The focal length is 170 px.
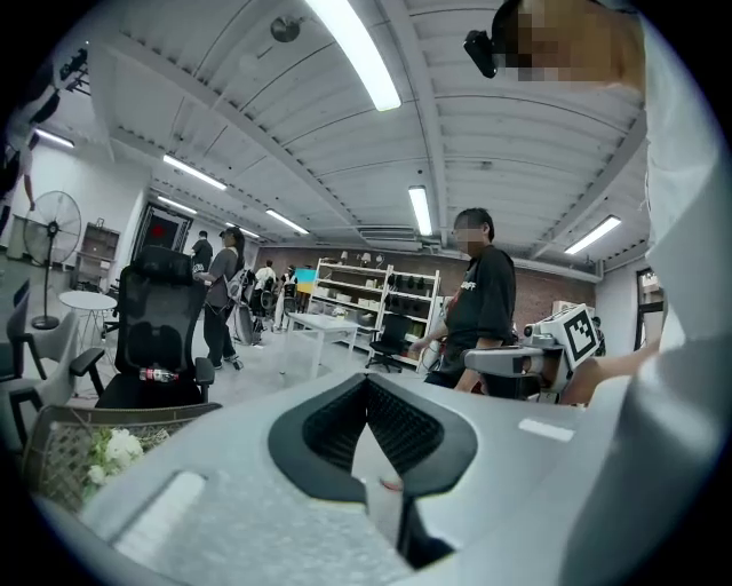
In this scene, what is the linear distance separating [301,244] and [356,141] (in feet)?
13.090

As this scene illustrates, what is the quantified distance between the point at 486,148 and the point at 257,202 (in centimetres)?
451.9

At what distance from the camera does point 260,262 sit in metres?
5.643

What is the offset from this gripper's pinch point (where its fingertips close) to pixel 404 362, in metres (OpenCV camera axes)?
(0.799, 1.399, 3.114)

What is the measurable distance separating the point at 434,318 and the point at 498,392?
3155 millimetres

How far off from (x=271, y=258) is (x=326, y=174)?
4210 millimetres

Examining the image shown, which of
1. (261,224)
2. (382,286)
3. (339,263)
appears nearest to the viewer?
(382,286)

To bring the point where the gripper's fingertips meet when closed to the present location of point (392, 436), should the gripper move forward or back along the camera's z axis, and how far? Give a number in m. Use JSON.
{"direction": "back", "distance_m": 0.038}

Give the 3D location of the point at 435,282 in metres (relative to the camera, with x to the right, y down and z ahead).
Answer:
(1.374, -0.139, 3.164)

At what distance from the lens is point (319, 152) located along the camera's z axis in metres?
1.972

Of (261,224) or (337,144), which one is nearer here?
(337,144)

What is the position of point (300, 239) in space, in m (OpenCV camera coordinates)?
(-2.014, -1.577, 5.176)

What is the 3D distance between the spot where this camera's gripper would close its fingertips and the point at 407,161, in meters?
2.524

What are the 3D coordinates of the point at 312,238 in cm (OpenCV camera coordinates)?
(-156.4, -156.3, 506.8)

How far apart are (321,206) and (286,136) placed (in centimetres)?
180.3

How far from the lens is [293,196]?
321.7 centimetres

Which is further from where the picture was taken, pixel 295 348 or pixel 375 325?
pixel 375 325

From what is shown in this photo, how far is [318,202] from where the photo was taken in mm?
3309

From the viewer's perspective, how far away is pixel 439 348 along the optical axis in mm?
1579

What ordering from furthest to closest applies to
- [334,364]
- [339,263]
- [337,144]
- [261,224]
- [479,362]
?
1. [261,224]
2. [339,263]
3. [334,364]
4. [337,144]
5. [479,362]

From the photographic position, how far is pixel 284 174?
251.6 cm

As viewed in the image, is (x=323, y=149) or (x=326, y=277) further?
(x=326, y=277)

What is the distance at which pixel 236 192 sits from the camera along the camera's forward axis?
3.032 m

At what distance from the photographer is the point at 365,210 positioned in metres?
3.332

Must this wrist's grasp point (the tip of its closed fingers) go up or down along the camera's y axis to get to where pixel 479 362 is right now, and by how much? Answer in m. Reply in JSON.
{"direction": "down", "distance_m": 0.037}

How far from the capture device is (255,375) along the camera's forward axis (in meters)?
1.706

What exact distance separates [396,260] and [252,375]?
365.3 cm
